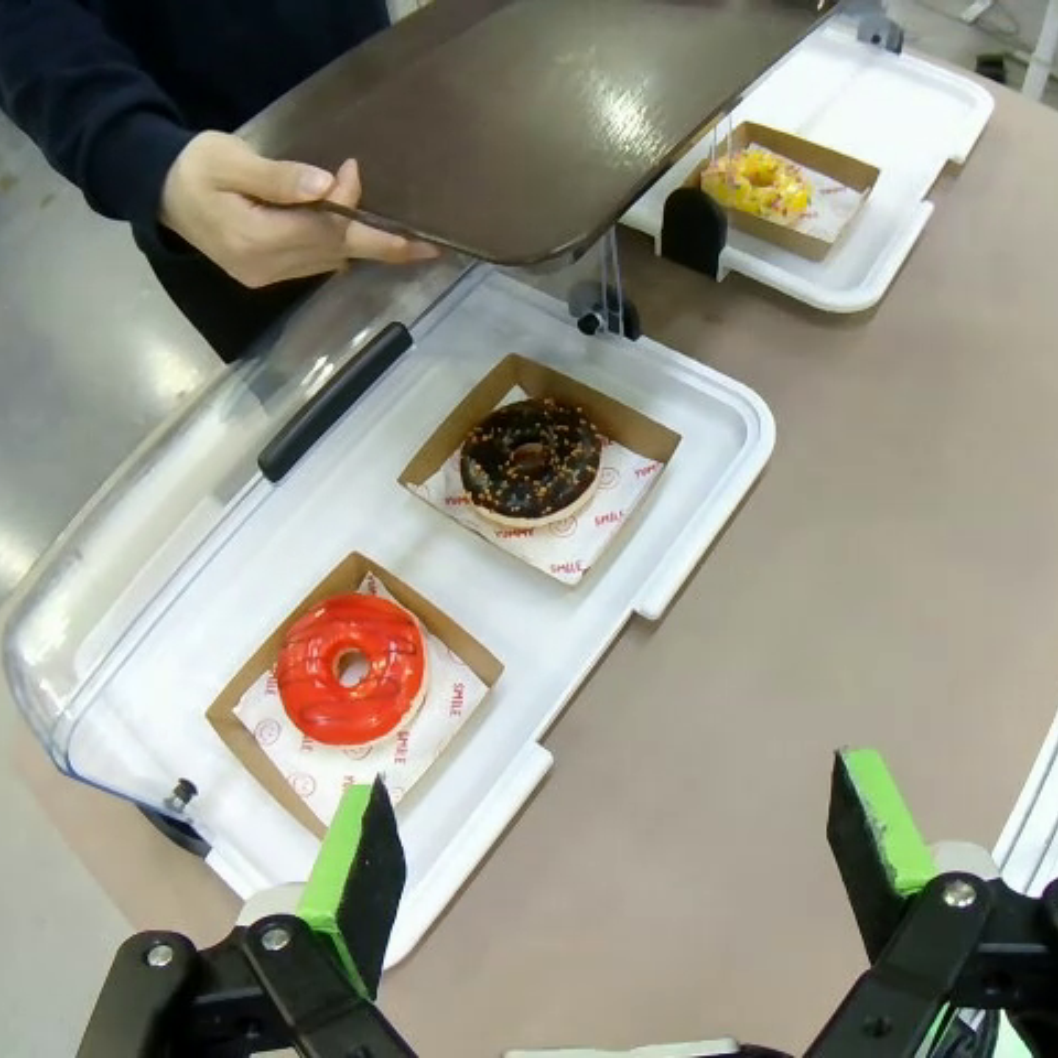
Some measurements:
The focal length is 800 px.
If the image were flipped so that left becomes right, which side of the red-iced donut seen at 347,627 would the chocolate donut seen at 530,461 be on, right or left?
left

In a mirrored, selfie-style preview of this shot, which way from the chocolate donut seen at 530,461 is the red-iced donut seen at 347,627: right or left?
right

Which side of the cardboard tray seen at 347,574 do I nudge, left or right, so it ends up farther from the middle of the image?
right

